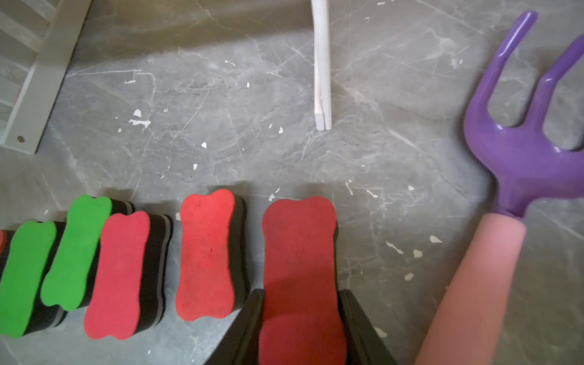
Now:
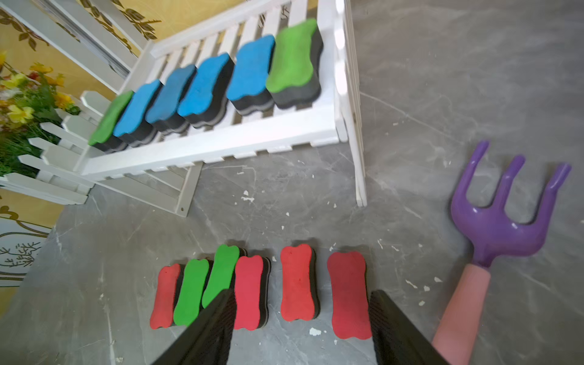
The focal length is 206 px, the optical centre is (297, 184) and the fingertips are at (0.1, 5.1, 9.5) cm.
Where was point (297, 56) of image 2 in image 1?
out of view
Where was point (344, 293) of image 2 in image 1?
[290, 267]
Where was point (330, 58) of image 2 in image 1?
out of view
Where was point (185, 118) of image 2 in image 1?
out of view
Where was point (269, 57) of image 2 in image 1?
out of view
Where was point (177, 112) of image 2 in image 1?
out of view
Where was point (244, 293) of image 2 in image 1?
[113, 277]
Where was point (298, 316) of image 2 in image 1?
[205, 312]
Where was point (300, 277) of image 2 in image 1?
[212, 246]
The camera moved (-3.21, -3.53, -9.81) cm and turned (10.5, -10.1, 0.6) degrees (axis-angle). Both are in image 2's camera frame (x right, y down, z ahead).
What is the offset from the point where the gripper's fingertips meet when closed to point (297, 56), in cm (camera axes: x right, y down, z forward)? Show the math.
In image 1: out of view, so can't triangulate
Depth by eye ≈ 16.0 cm
Right of the camera ≈ 0.0 cm
Down from the camera ≈ -9.3 cm
From the fingertips = (right, down, depth) - fingertips = (0.0, -9.3, 16.0) - (0.1, 5.1, 9.5) = (-0.1, -14.4, 6.5) cm
Would the fingertips close on that exact spot? no
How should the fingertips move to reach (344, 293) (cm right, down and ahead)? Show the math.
In image 1: (290, 267)
Lens distortion: small, but non-square pixels can throw off triangulation
Depth by eye ≈ 20.3 cm
Right of the camera ≈ 4.6 cm
Down from the camera ≈ 10.0 cm
From the fingertips = (right, down, depth) - fingertips = (4.6, 10.0, 20.3) - (0.1, 5.1, 9.5) = (4.5, 4.9, 10.8) cm
Would the fingertips close on that exact spot? no
